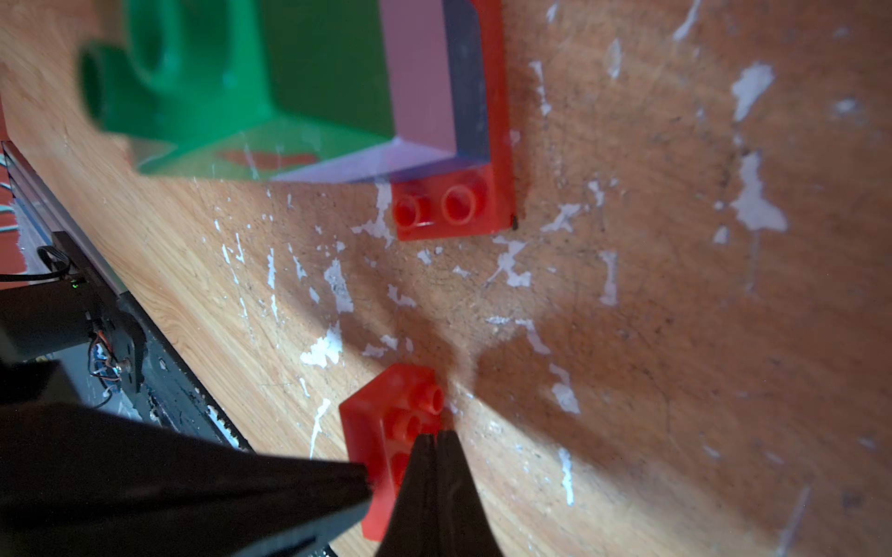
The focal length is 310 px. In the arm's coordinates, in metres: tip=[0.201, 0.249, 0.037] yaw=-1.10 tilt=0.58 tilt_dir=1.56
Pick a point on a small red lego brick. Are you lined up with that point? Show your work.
Small red lego brick: pixel (395, 409)
Where the gripper would land: (471, 407)
Offset right in the picture ≈ -0.016 m
Offset up in the picture ≈ 0.007 m
Picture right, in the arm's axes = (cos(yaw), sin(yaw)) = (cos(-1.10), sin(-1.10)) = (0.454, -0.891)
Picture up, in the arm's axes = (-sin(yaw), cos(yaw)) = (0.891, 0.454)
Move = offset right × picture right + offset up × picture up = -0.016 × (0.454, -0.891) + 0.007 × (0.891, 0.454) = (-0.001, 0.017) m
Goal = tip + move = (0.201, 0.249) + (-0.001, 0.017) = (0.200, 0.266) m
Distance to move = √((-0.001)² + 0.017²) = 0.017 m
Lined up (within 0.02 m)? 0.017 < 0.02, so yes
